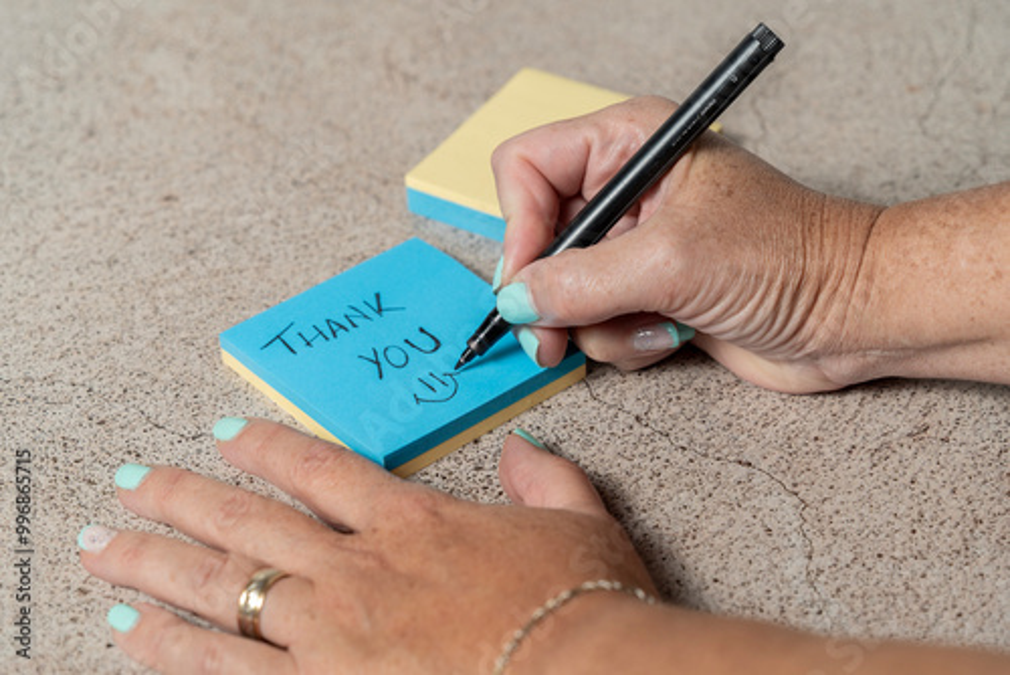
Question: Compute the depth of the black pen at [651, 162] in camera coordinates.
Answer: about 49.6 cm

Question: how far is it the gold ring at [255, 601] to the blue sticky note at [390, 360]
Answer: about 9.9 cm

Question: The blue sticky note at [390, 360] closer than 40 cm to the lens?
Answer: no

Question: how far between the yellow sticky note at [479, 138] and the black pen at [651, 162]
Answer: about 10.8 cm

